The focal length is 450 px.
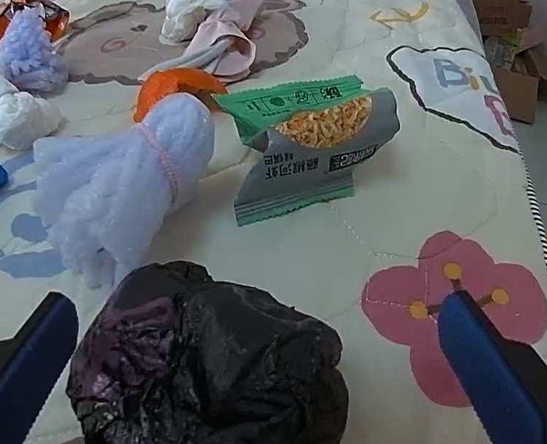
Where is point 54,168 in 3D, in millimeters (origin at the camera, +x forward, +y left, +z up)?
(141, 76, 17)

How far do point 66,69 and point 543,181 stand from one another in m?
1.208

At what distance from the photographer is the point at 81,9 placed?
1.352 feet

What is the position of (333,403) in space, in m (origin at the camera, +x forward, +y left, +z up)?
(0.098, -0.014, -0.043)

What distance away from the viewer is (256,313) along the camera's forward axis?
106mm

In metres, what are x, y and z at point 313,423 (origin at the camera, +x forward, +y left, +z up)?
(0.092, -0.009, -0.045)

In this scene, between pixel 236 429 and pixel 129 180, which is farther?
pixel 129 180

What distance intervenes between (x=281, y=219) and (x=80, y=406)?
0.122 m

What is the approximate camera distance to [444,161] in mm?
240

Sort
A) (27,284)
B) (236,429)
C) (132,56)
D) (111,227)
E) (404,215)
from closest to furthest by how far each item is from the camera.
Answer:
(236,429)
(111,227)
(27,284)
(404,215)
(132,56)

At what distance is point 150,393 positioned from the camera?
9.8cm

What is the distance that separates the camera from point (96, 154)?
14.8 cm

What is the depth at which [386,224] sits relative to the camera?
0.204m

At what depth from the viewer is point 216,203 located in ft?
0.673

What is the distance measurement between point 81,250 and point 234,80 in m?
0.184

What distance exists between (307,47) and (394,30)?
95mm

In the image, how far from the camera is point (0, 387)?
0.070 meters

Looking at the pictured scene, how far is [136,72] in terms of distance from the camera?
0.999 ft

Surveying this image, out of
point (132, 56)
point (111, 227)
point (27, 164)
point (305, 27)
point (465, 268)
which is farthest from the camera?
point (305, 27)

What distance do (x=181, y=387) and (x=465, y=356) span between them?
0.221 feet

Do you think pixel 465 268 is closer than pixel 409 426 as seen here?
No

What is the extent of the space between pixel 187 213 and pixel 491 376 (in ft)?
0.489
